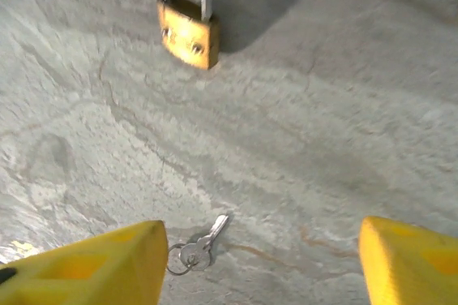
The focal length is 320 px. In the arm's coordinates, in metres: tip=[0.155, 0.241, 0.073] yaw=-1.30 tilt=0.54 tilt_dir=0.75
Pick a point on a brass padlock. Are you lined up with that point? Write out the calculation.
Brass padlock: pixel (190, 28)
Spot straight below the gripper: (296, 192)
Offset right in the picture ~ -0.041 m
Offset up in the picture ~ 0.074 m
Picture right, in the arm's axes = (cos(yaw), sin(yaw)) = (cos(-1.30), sin(-1.30)) = (0.267, -0.964)
Picture up, in the arm's axes = (-sin(yaw), cos(yaw)) = (0.964, 0.267)
Move = offset right * picture right + offset up * picture up = -0.041 * (0.267, -0.964) + 0.074 * (0.964, 0.267) = (0.060, 0.059) m
New position = tip + move = (0.155, 0.241) + (0.060, 0.059) = (0.215, 0.300) m
Length of the move = sqrt(0.060**2 + 0.059**2) = 0.084 m
Lined up (within 0.02 m)? 0.084 >= 0.02, so no
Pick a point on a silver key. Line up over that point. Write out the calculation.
Silver key: pixel (195, 252)
Spot straight below the gripper: (296, 192)
Offset right in the picture ~ -0.052 m
Offset up in the picture ~ -0.034 m
Picture right, in the arm's axes = (cos(yaw), sin(yaw)) = (cos(-1.30), sin(-1.30)) = (0.267, -0.964)
Picture up, in the arm's axes = (-sin(yaw), cos(yaw)) = (0.964, 0.267)
Move = offset right * picture right + offset up * picture up = -0.052 * (0.267, -0.964) + (-0.034) * (0.964, 0.267) = (-0.047, 0.041) m
New position = tip + move = (0.155, 0.241) + (-0.047, 0.041) = (0.108, 0.282) m
Length of the move = sqrt((-0.047)**2 + 0.041**2) = 0.062 m
Lined up before moving (within 0.02 m)? 0.062 >= 0.02, so no
